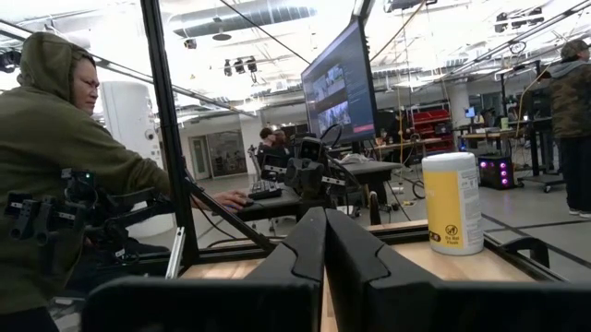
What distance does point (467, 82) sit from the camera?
5.031 m

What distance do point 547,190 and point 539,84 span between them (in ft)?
4.557

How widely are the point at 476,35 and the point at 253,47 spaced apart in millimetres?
3486

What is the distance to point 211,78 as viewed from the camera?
4.807 m

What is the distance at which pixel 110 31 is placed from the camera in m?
3.277

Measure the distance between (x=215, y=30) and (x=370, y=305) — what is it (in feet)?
12.964

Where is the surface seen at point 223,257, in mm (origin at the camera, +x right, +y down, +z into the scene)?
(-195, 244, 813)

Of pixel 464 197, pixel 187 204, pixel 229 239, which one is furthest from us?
pixel 229 239

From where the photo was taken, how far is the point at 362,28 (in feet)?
3.297

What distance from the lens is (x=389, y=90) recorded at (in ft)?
16.154

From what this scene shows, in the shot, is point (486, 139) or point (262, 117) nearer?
point (486, 139)

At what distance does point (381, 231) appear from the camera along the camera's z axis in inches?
32.64

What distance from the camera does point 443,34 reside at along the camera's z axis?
460.4 centimetres

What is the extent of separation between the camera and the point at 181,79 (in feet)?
15.106

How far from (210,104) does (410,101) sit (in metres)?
3.315

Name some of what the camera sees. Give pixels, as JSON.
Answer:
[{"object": "hooded jacket", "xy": [56, 147]}]

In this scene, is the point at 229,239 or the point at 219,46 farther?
the point at 219,46

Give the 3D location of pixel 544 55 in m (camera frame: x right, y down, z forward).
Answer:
(3.719, -1.676, 4.456)
